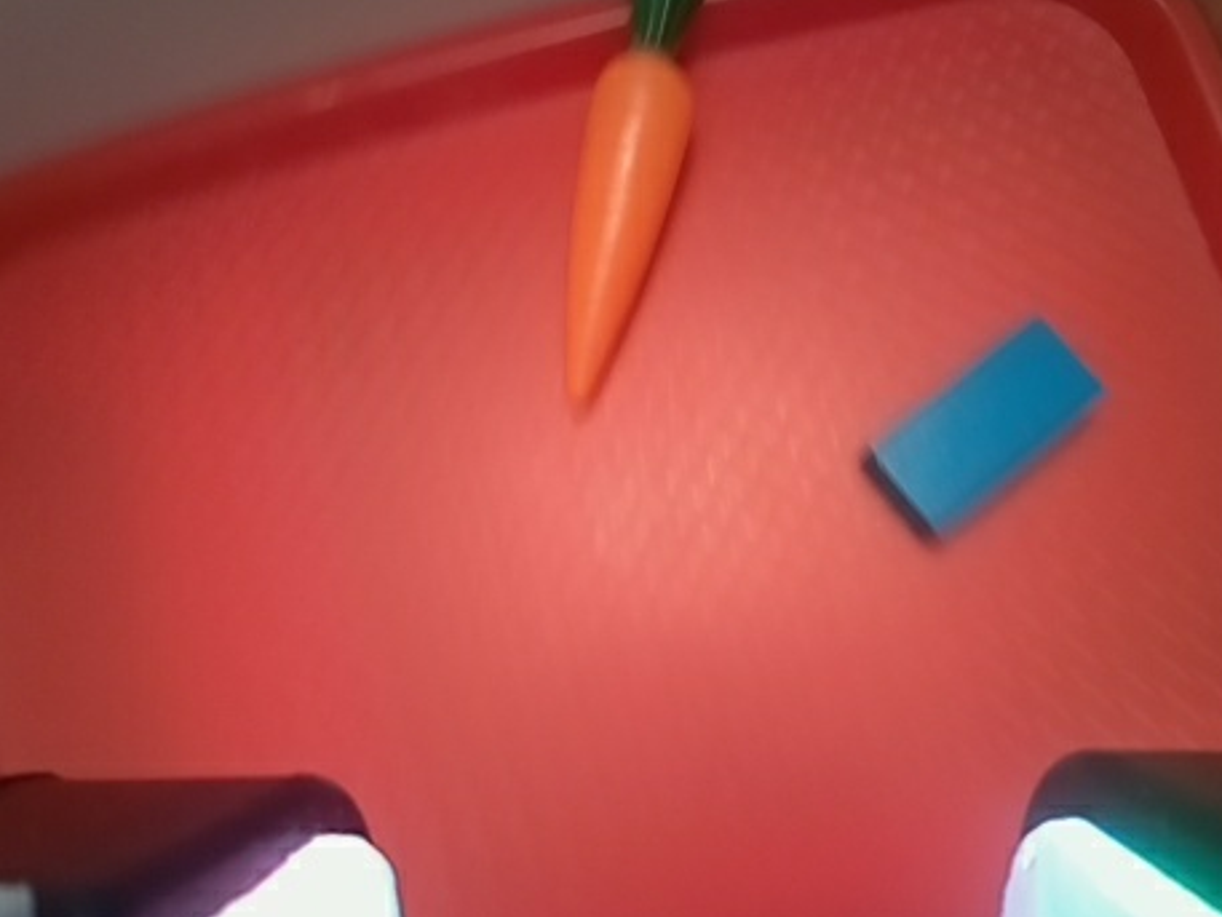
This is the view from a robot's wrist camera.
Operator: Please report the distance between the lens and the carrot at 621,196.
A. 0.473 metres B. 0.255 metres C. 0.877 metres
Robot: B
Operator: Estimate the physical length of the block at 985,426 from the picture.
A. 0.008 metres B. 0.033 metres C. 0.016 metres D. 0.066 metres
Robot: D
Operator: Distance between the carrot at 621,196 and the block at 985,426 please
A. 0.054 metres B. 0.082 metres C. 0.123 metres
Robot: C
